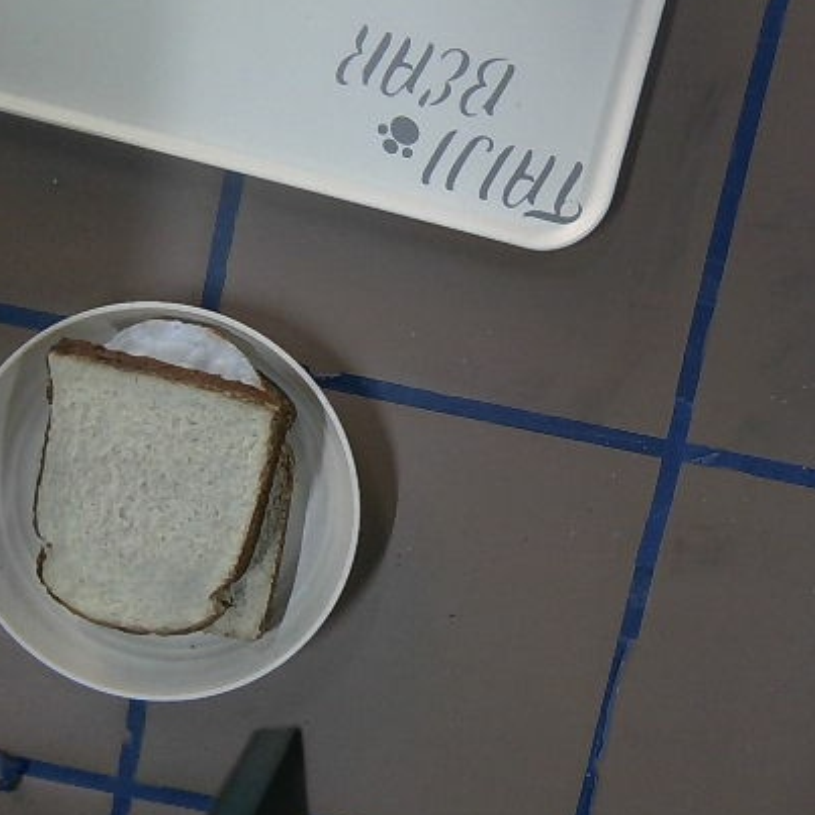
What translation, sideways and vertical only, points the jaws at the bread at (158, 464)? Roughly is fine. left by 0.18 m, up by 0.00 m
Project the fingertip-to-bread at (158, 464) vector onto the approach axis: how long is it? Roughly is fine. 0.28 m
